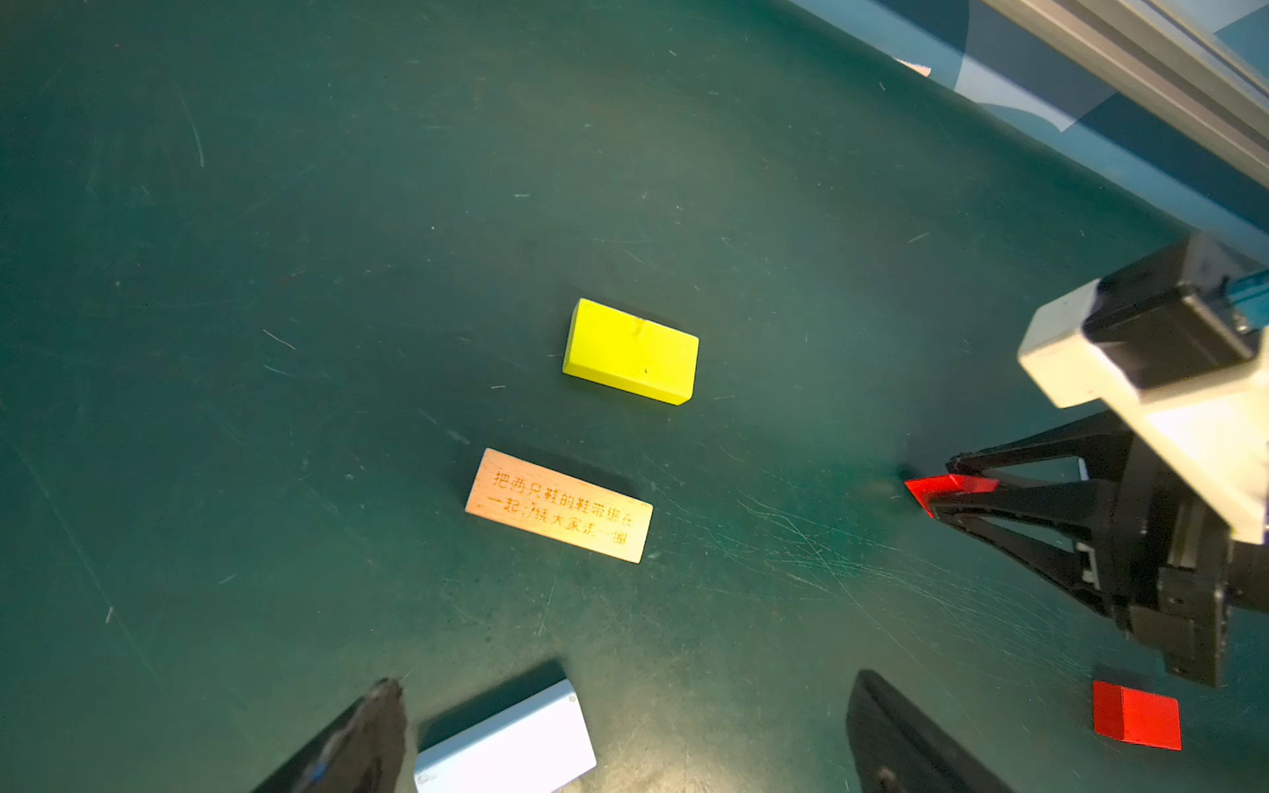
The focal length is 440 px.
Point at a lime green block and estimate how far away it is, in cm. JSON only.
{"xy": [628, 353], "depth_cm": 19.4}
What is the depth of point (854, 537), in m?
0.238
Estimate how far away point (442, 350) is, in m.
0.187
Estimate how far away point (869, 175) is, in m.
0.287
